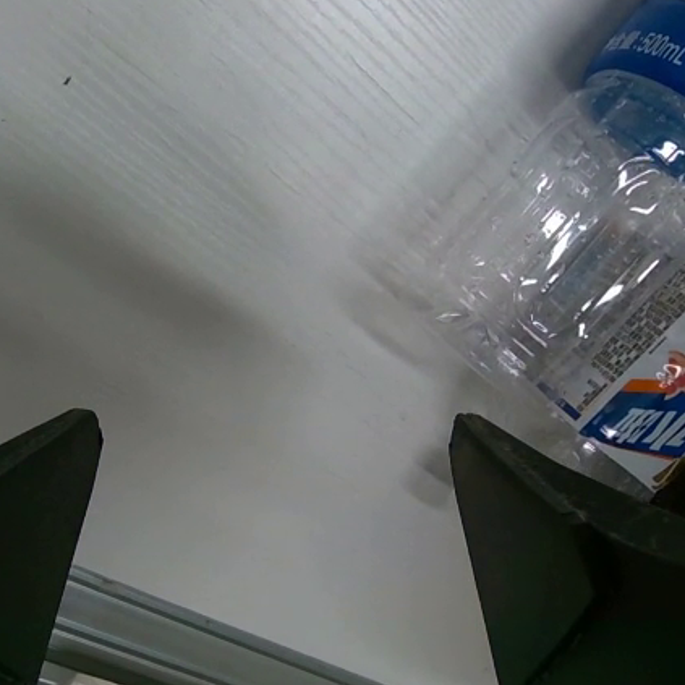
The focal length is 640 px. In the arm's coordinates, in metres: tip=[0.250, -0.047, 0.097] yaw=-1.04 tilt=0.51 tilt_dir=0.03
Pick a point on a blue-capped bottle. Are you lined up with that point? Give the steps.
Blue-capped bottle: pixel (570, 274)
Going straight down, the gripper lands at: (217, 299)
Error right in the image: about 0.139 m
Error up in the image: about 0.001 m
Image right, in the arm's axes = (cos(yaw), sin(yaw)) = (cos(-1.04), sin(-1.04)) = (0.506, -0.862)
Image up, in the arm's axes = (-sin(yaw), cos(yaw)) = (0.862, 0.506)
Move = error right * image right + error up * image up = 0.139 * (0.506, -0.862) + 0.001 * (0.862, 0.506) = (0.071, -0.119) m
New position = tip + move = (0.250, -0.047) + (0.071, -0.119) = (0.321, -0.166) m
Length of the move = sqrt(0.071^2 + (-0.119)^2) = 0.139 m
Lined up (within 0.02 m)? 0.139 >= 0.02, so no
